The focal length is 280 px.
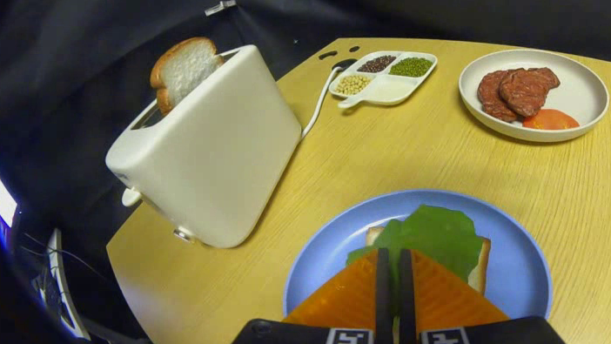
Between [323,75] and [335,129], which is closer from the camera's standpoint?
[335,129]

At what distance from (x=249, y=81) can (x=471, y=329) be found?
30.8 cm

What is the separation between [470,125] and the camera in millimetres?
290

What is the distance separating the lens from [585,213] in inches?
6.12

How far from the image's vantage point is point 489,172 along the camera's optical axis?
9.39 inches

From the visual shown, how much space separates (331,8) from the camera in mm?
630

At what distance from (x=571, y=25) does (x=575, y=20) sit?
0.02 m

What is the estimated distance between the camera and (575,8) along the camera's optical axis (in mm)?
230

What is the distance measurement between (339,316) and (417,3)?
0.62 m

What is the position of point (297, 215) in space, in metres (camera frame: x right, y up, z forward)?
(-0.011, -0.054, 0.312)

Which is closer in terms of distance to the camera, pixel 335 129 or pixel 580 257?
pixel 580 257

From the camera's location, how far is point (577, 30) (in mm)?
258

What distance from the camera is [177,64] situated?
0.24 meters

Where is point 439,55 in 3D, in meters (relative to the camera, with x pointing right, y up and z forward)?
(0.228, 0.241, 0.428)

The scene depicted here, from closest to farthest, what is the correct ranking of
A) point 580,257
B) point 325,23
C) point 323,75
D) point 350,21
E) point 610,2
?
1. point 580,257
2. point 610,2
3. point 323,75
4. point 350,21
5. point 325,23

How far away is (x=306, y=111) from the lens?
1.501 ft

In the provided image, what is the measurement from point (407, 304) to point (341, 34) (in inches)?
30.20

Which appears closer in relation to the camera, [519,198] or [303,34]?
[519,198]

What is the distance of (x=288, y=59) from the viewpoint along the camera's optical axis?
89.3 centimetres

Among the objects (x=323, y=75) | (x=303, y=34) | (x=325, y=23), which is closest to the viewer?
(x=323, y=75)

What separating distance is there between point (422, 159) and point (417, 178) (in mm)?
28

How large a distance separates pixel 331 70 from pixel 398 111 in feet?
0.79

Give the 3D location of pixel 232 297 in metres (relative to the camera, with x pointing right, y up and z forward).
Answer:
(-0.089, -0.151, 0.273)
